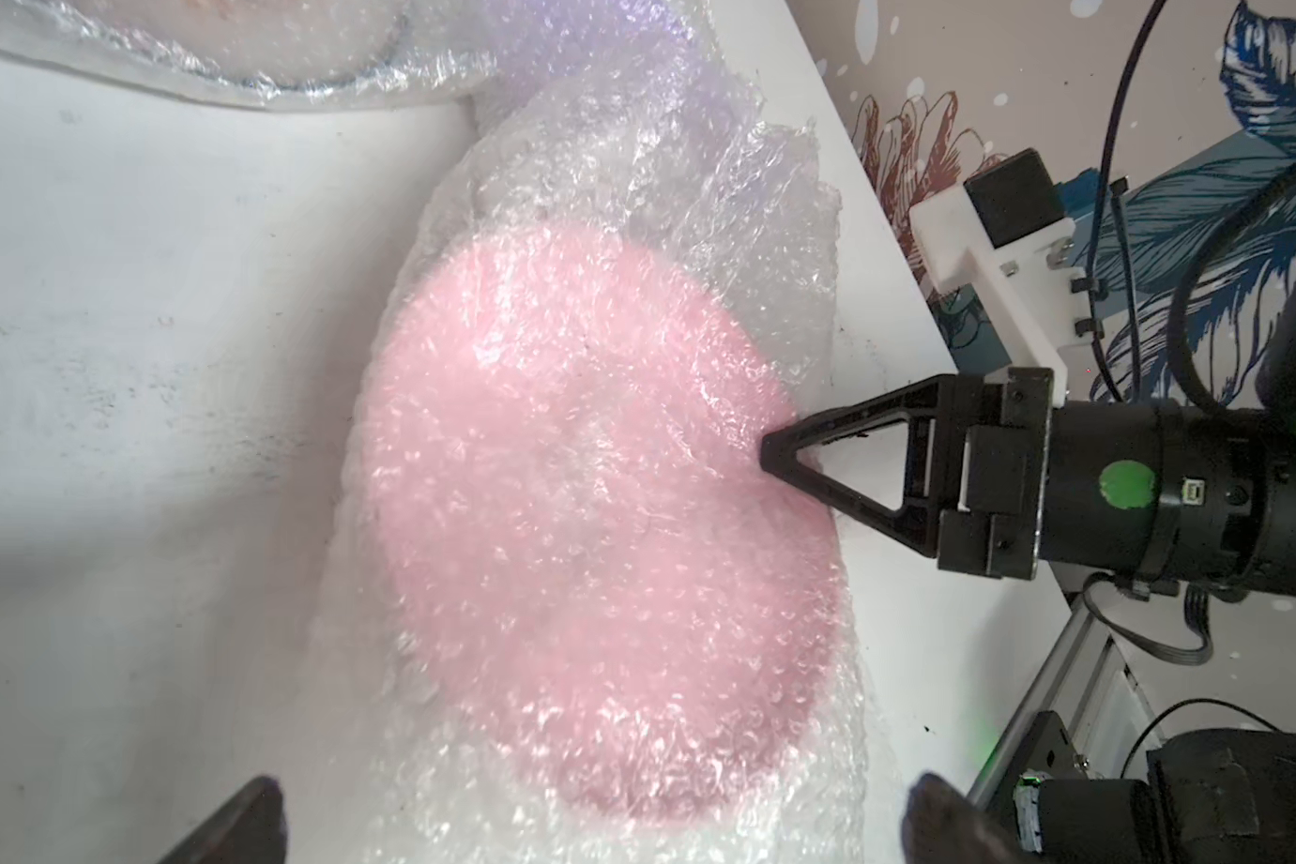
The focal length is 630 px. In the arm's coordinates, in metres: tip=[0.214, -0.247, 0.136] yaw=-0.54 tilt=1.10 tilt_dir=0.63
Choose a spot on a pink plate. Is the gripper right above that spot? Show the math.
Pink plate: pixel (617, 578)
Where the gripper would land: (335, 806)
Offset right in the picture ≈ 0.054 m
Offset up in the picture ≈ 0.057 m
Picture right, in the arm's axes = (cos(yaw), sin(yaw)) = (cos(-0.54), sin(-0.54)) = (0.858, -0.514)
Picture up, in the arm's axes = (-sin(yaw), cos(yaw)) = (0.514, 0.858)
Move = offset right × picture right + offset up × picture up = 0.054 × (0.858, -0.514) + 0.057 × (0.514, 0.858) = (0.076, 0.021) m
New position = tip + move = (0.214, -0.247) + (0.076, 0.021) = (0.290, -0.226) m
Length of the move = √(0.076² + 0.021²) = 0.079 m
Lined up (within 0.02 m)? 0.079 ≥ 0.02, so no
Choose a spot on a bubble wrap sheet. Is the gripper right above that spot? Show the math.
Bubble wrap sheet: pixel (291, 3)
Where the gripper would land: (335, 806)
Offset right in the picture ≈ -0.074 m
Offset up in the picture ≈ 0.265 m
Picture right, in the arm's axes = (cos(yaw), sin(yaw)) = (cos(-0.54), sin(-0.54)) = (0.858, -0.514)
Picture up, in the arm's axes = (-sin(yaw), cos(yaw)) = (0.514, 0.858)
Move = offset right × picture right + offset up × picture up = -0.074 × (0.858, -0.514) + 0.265 × (0.514, 0.858) = (0.073, 0.265) m
New position = tip + move = (0.214, -0.247) + (0.073, 0.265) = (0.287, 0.018) m
Length of the move = √(0.073² + 0.265²) = 0.275 m
Lined up (within 0.02 m)? 0.275 ≥ 0.02, so no
